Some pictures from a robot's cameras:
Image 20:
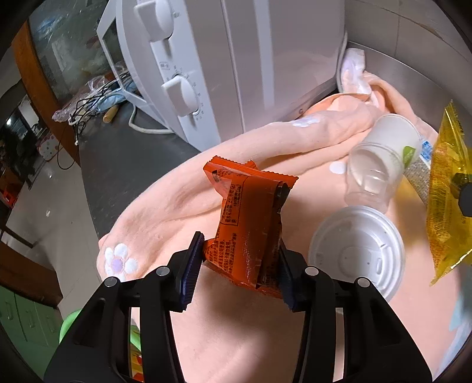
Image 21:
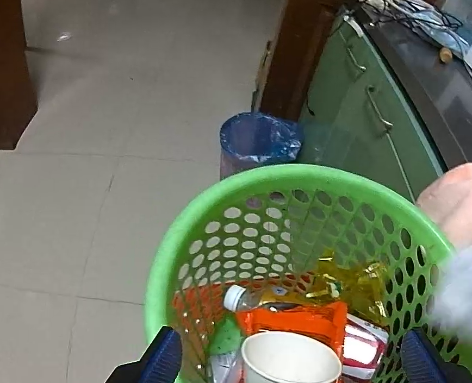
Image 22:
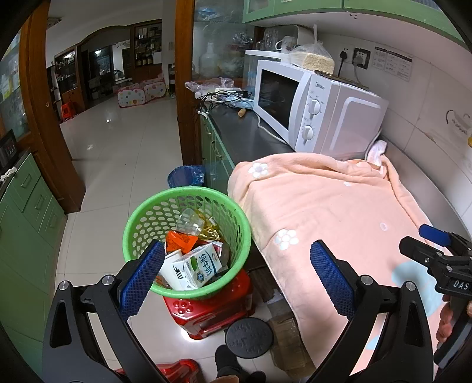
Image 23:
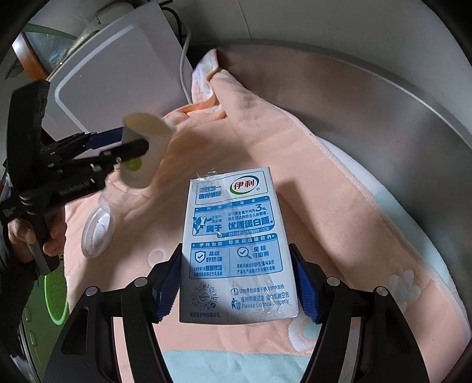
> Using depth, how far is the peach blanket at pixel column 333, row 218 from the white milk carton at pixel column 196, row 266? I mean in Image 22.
approx. 29.8 centimetres
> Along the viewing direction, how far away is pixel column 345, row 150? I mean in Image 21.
approx. 69.3 centimetres
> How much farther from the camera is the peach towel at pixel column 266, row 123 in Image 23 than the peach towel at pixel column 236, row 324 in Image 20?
9.0 centimetres
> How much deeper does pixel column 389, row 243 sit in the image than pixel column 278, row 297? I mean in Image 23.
approx. 3.2 centimetres
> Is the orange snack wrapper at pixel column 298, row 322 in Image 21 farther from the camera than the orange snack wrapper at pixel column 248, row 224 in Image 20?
yes
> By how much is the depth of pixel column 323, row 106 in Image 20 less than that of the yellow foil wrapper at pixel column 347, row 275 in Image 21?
9.3 centimetres
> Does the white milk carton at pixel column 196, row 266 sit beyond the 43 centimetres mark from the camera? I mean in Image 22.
no
